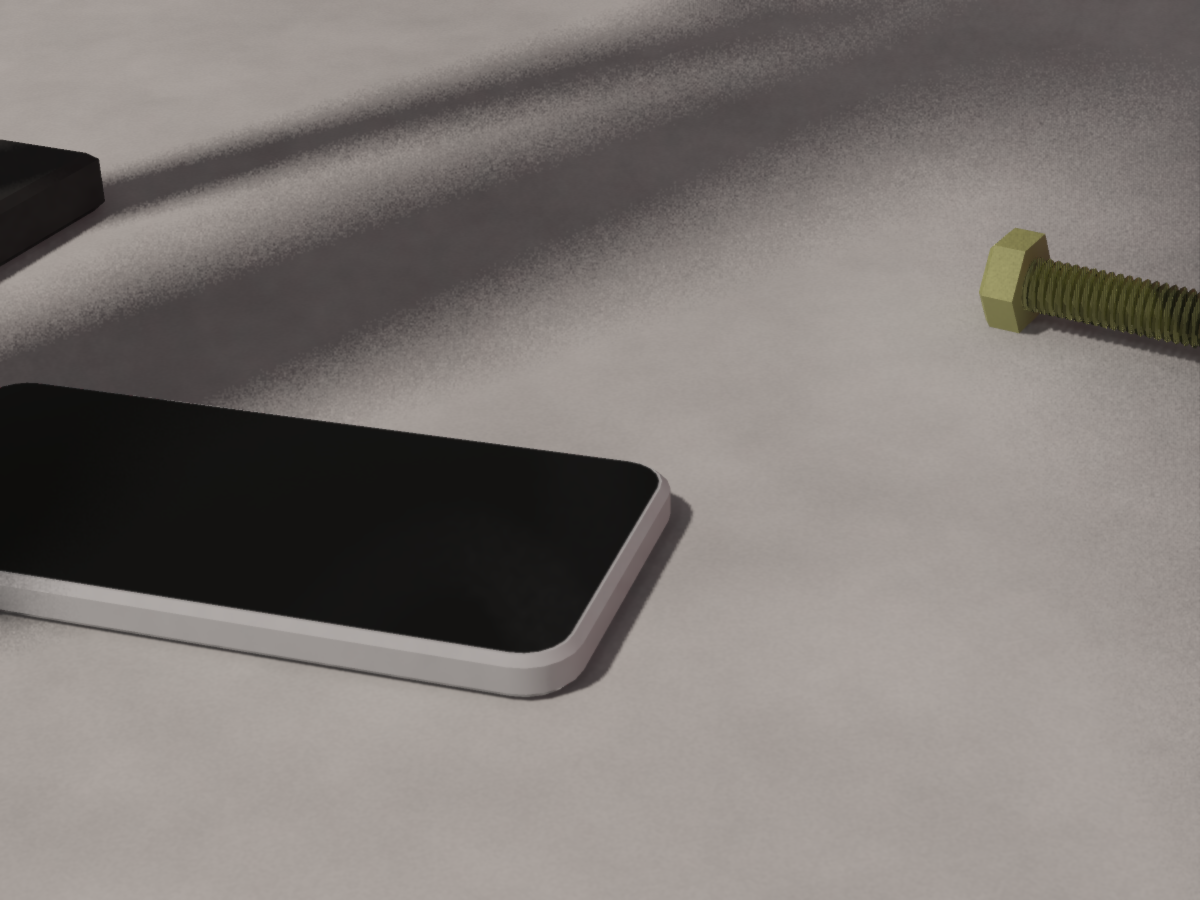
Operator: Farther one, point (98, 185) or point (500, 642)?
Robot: point (98, 185)
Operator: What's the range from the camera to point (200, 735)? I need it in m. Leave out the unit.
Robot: 0.341
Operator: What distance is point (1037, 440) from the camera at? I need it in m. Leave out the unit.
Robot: 0.419
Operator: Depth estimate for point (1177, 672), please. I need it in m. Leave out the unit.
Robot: 0.350
